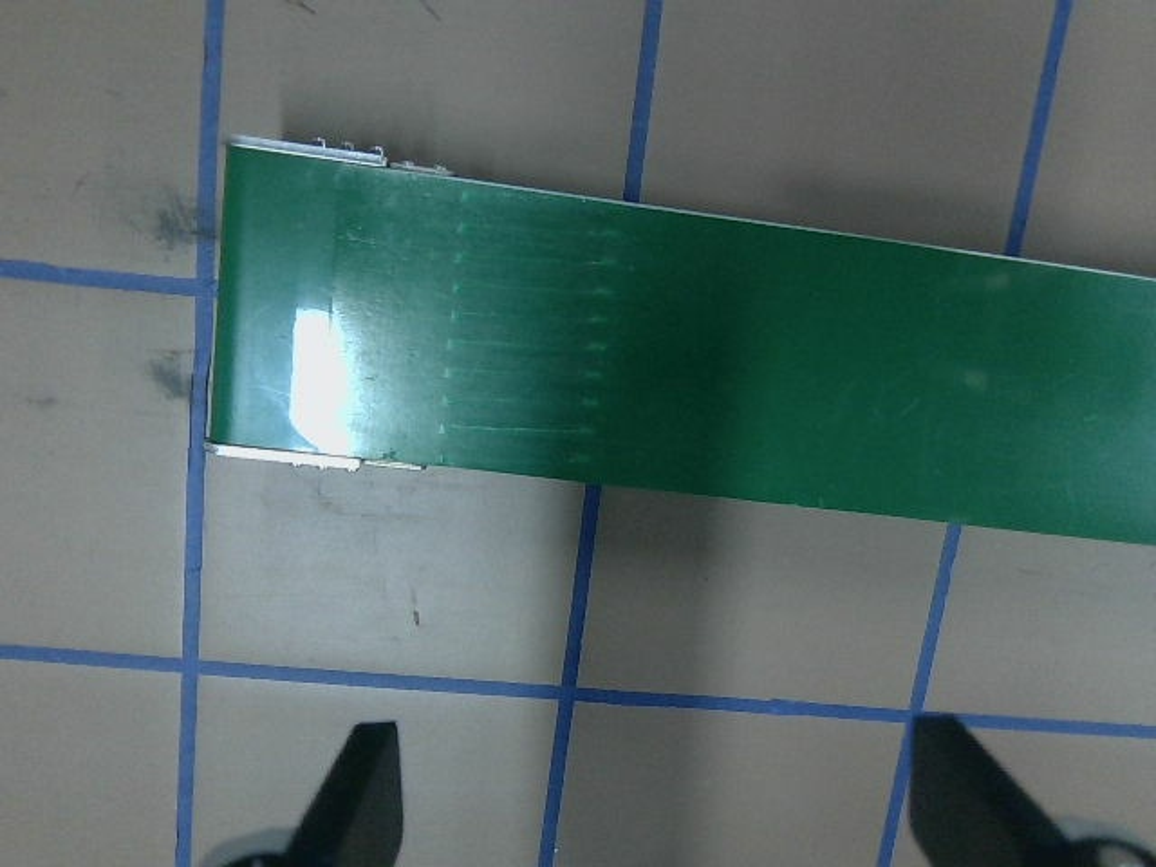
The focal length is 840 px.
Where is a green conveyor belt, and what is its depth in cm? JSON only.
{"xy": [410, 316], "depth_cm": 43.7}
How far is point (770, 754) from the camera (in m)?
0.576
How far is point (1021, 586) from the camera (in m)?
0.567
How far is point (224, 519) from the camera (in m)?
0.516
